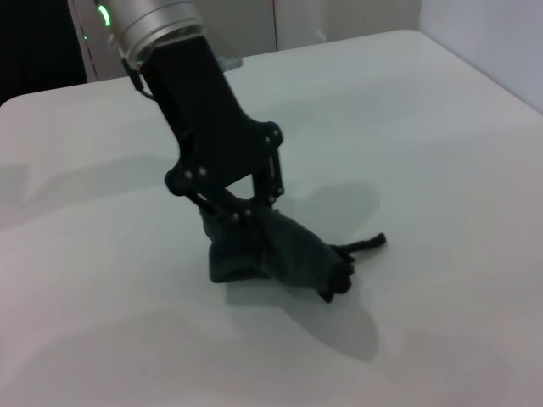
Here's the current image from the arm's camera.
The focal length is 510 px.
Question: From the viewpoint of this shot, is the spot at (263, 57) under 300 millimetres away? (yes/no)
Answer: No

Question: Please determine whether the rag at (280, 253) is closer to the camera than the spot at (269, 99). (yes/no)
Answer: Yes

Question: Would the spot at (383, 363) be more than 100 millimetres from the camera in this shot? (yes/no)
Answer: Yes

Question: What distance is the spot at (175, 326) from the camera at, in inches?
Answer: 14.4 inches

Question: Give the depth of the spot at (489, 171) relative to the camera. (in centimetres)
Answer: 49.5 centimetres

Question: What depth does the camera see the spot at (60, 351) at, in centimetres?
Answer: 35.5 centimetres

